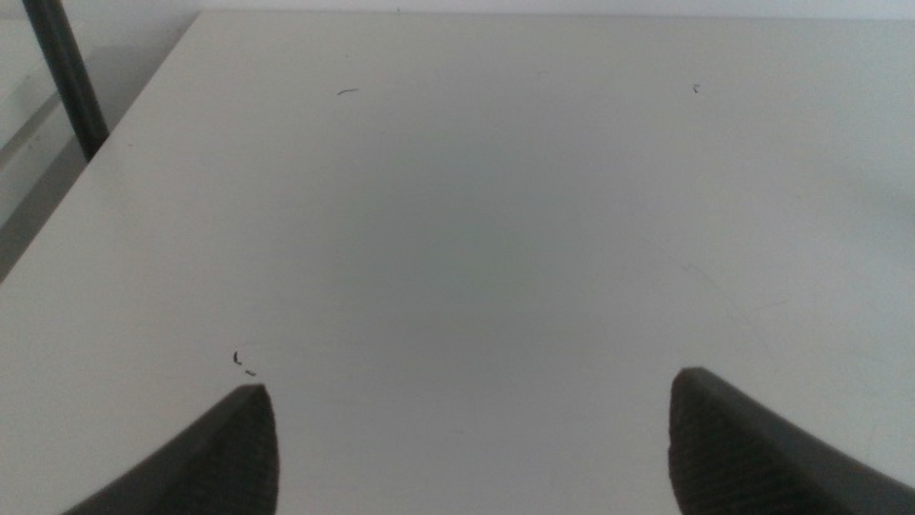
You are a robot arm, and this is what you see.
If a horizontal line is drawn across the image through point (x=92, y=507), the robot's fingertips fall above it.
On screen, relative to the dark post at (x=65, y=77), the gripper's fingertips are lower.
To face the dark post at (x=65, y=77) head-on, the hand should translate 0.239 m to the left and 0.027 m up.
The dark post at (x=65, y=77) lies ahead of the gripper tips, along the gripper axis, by 0.307 m.
